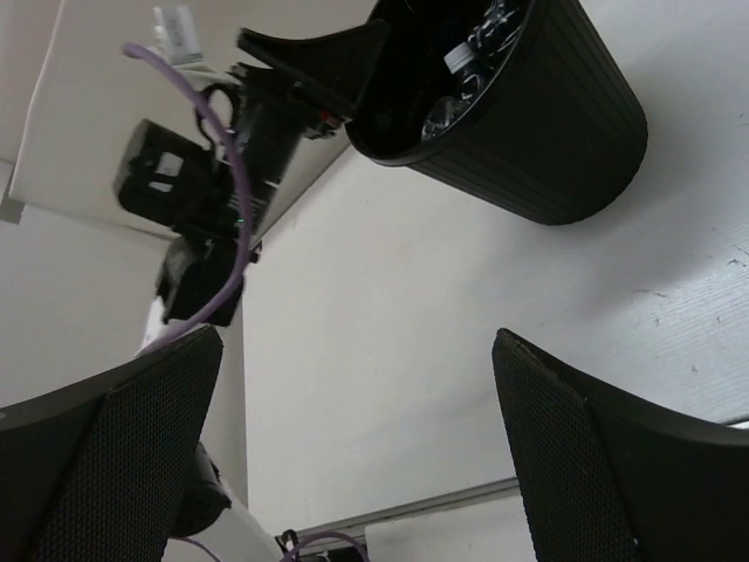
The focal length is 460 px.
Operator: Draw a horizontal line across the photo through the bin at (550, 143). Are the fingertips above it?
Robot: No
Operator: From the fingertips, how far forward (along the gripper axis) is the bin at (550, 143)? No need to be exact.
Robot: 28 centimetres
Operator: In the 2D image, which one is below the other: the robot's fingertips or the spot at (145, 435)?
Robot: The spot at (145, 435)
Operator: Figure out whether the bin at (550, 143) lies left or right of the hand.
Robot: Right
